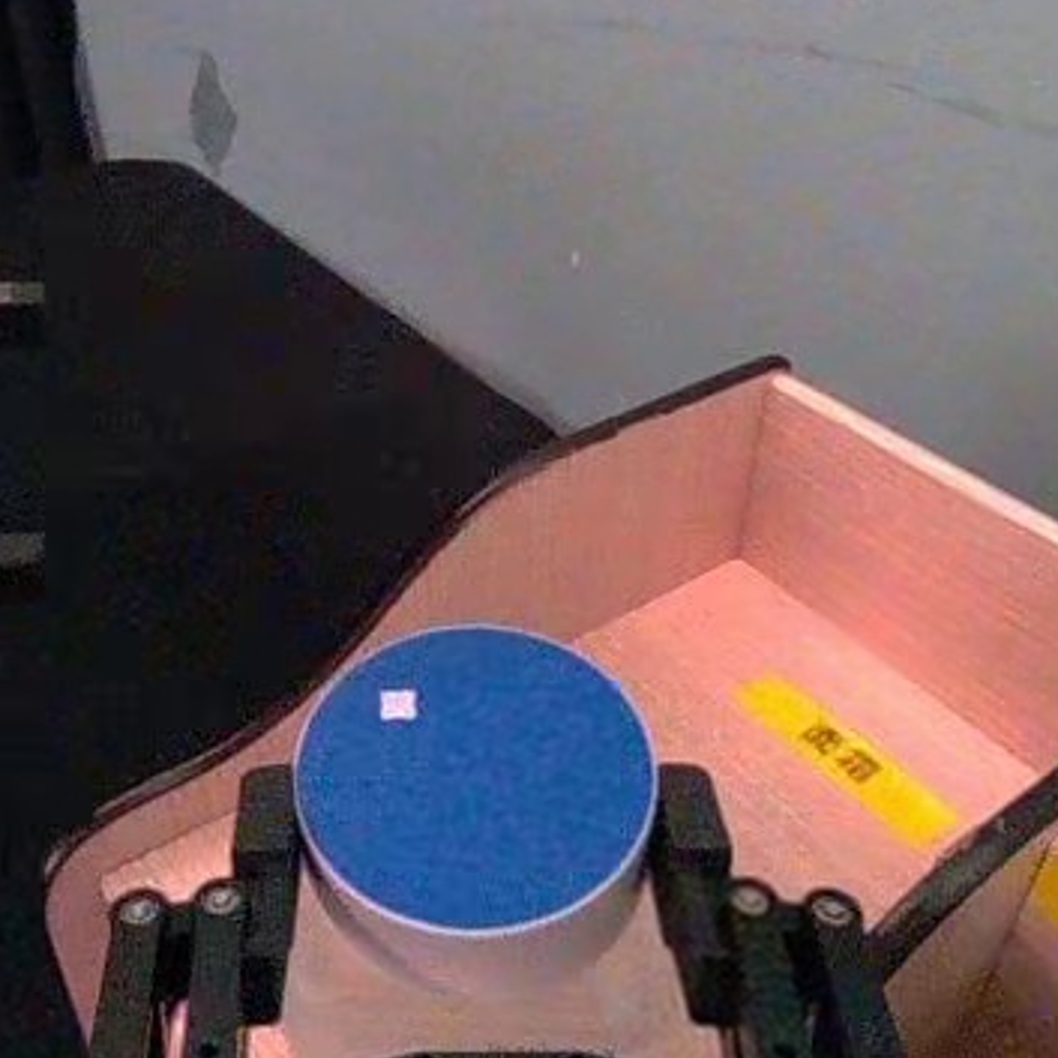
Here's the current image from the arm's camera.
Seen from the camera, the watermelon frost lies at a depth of 5.8 inches.
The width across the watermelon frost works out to 1.7 inches.
